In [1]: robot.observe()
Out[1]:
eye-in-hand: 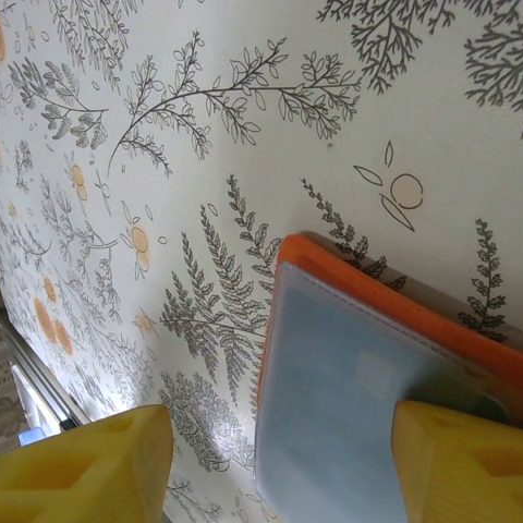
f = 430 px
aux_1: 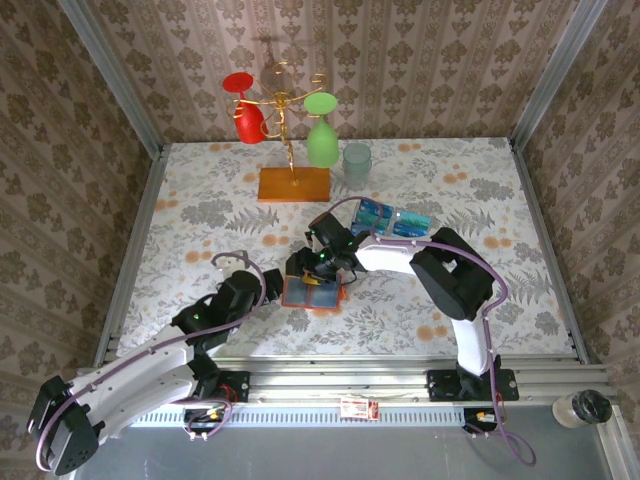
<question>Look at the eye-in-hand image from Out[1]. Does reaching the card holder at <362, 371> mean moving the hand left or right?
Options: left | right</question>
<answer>right</answer>
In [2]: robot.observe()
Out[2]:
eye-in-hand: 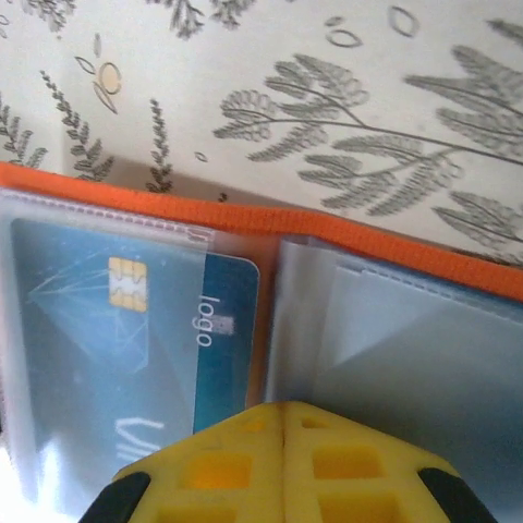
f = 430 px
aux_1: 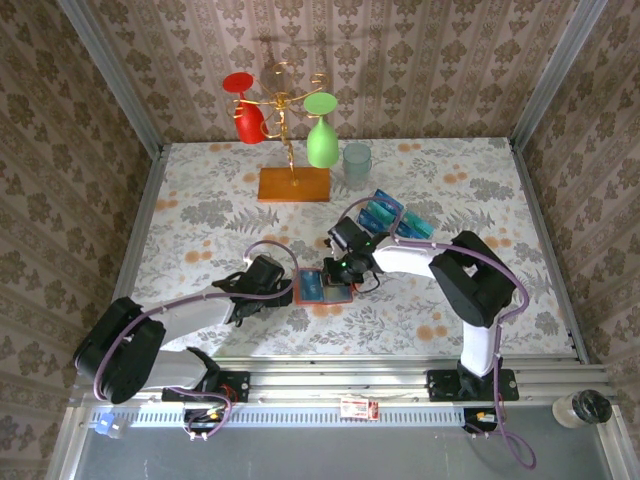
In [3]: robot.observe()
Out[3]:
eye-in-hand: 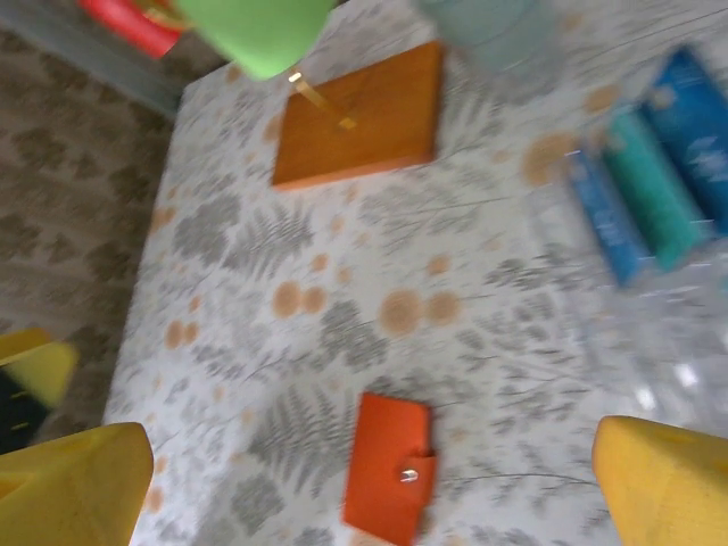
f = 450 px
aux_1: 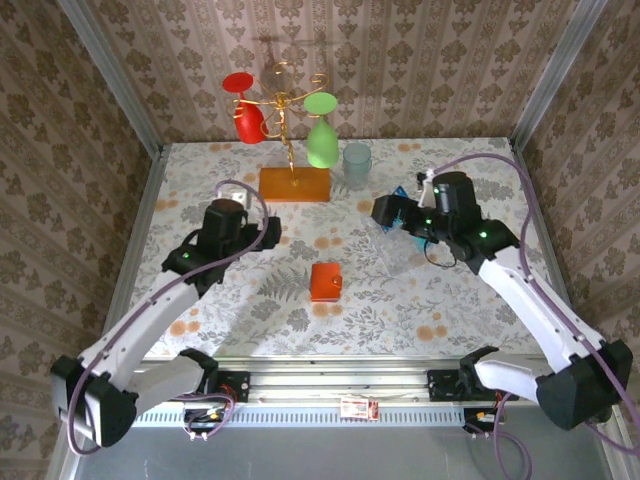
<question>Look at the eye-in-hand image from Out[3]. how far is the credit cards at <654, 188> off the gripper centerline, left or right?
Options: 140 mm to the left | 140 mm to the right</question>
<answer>140 mm to the right</answer>
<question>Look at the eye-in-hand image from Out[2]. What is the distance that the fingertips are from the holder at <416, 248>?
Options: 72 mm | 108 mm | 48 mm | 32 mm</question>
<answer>48 mm</answer>
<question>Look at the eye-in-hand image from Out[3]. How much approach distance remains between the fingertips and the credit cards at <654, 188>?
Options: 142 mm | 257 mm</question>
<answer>142 mm</answer>
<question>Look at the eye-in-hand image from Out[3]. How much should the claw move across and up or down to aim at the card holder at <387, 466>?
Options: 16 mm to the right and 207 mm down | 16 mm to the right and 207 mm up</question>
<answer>16 mm to the right and 207 mm down</answer>
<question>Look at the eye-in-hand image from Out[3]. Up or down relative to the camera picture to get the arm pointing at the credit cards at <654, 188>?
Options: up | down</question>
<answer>up</answer>
